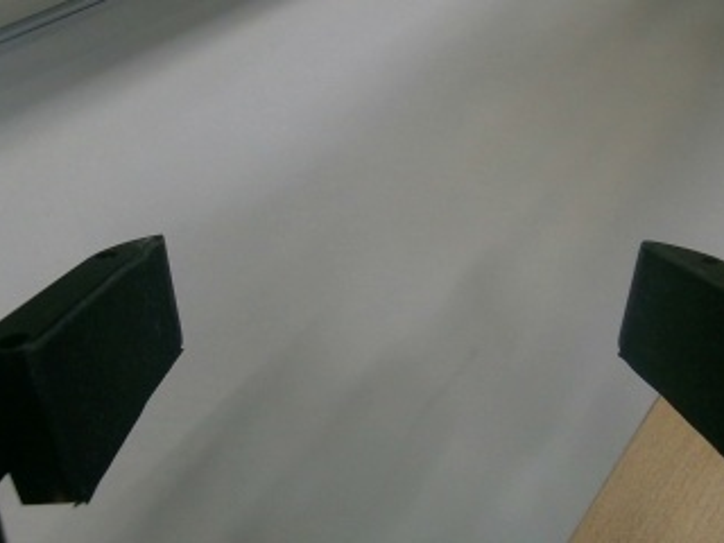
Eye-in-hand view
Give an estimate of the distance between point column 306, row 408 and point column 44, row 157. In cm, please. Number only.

12.3

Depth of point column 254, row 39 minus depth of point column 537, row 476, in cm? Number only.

7.9

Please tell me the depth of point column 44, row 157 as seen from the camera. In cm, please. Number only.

16.2

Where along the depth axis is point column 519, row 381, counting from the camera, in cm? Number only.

13.4

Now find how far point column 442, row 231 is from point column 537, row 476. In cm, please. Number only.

7.6

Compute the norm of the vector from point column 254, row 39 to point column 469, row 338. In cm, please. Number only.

14.9

